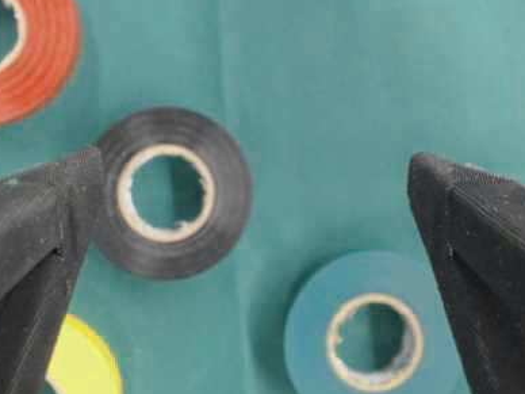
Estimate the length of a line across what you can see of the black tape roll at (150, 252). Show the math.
Actual size ≈ 6.6 cm
Edges: (172, 278), (175, 109)
Size in pixels = √((175 − 172)² + (278 − 109)²) = 169 px
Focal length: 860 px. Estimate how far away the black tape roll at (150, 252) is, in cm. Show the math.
Distance from the camera = focal length × actual size / size in pixels = 860 × 6.6 / 169 = 33.6 cm
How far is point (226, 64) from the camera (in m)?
0.361
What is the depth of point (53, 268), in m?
0.141
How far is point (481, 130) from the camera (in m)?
0.365
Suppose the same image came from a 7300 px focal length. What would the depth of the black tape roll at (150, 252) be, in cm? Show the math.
Distance from the camera = focal length × actual size / size in pixels = 7300 × 6.6 / 169 = 285.1 cm
